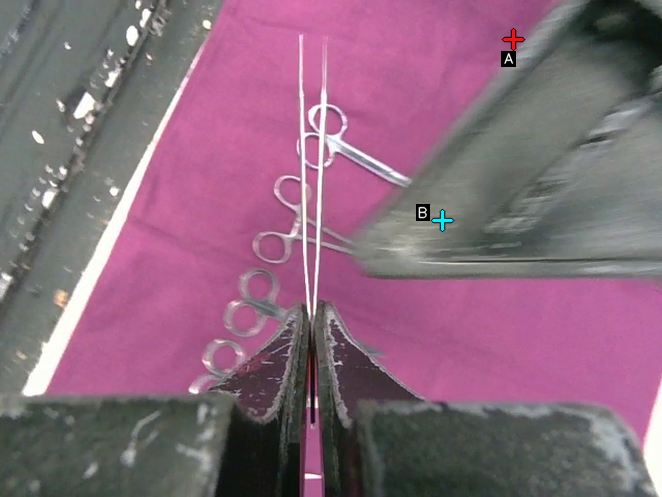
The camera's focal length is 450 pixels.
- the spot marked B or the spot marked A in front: The spot marked B.
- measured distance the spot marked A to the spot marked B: 41 cm.
